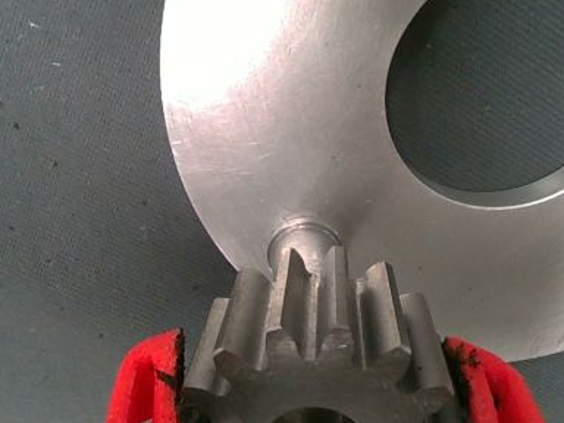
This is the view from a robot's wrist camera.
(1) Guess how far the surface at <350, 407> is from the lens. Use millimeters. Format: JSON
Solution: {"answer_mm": 78}
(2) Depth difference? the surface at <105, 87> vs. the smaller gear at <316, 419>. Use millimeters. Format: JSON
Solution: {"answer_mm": 34}
